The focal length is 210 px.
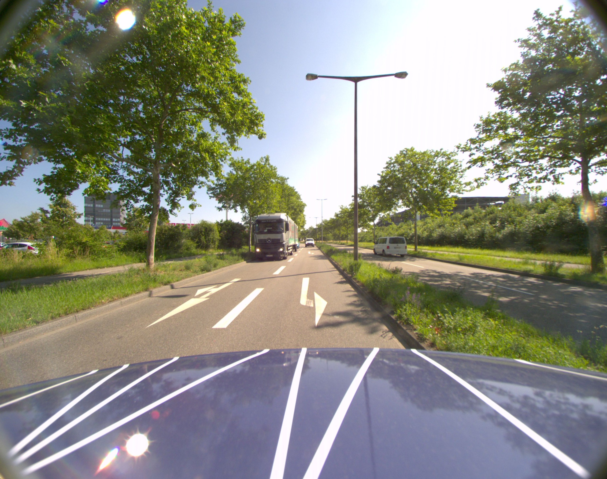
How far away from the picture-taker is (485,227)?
28.5 metres

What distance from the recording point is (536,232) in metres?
20.0

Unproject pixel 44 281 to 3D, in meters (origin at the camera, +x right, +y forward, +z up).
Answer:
(-11.52, 9.43, -1.76)

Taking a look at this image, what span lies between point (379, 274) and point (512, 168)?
9.65 meters

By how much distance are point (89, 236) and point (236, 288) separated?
13373 millimetres

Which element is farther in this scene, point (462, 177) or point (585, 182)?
point (462, 177)

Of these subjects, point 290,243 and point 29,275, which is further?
point 290,243

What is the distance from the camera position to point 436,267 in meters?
12.7

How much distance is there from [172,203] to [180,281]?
16.3 feet

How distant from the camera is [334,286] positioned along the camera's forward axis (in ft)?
25.2

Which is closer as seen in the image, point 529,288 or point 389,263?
point 529,288

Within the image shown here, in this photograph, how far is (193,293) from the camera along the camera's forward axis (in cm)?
704

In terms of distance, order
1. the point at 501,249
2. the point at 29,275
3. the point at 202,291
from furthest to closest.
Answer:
the point at 501,249 > the point at 29,275 > the point at 202,291

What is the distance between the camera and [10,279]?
9.18m

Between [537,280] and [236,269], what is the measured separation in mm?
14347

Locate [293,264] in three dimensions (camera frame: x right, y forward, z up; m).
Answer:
(-0.79, 14.46, -1.56)

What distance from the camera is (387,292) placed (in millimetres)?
4646

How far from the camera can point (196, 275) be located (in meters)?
9.51

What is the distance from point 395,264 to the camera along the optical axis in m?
14.4

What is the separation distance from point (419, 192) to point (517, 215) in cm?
1588

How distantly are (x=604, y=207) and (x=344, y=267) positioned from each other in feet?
79.1

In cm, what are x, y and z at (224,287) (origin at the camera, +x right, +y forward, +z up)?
(-293, 783, -168)

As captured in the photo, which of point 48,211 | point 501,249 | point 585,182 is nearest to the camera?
point 585,182
